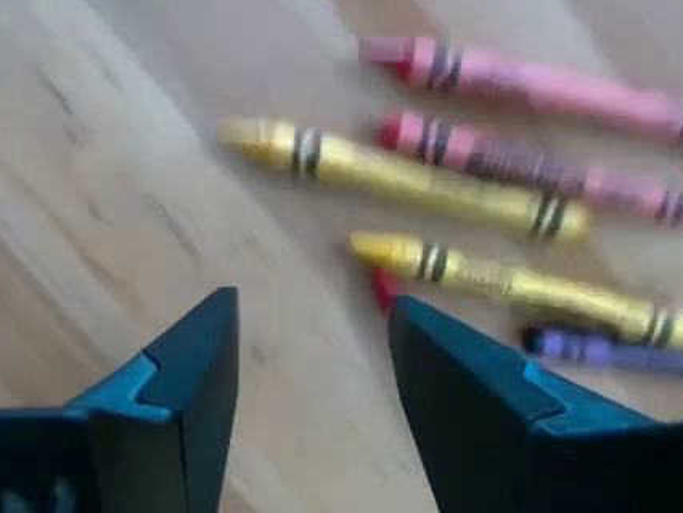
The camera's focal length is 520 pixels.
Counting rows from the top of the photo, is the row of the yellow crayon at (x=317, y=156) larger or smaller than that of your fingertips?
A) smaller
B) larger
A
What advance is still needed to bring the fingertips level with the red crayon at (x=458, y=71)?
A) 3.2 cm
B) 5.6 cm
A
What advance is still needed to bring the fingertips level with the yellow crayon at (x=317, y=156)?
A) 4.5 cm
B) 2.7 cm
B
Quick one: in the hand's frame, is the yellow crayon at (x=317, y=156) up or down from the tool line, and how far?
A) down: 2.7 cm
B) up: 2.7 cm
B
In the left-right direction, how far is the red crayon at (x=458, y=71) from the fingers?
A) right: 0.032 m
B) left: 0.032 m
A
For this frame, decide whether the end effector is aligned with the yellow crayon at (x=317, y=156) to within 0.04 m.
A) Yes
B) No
A
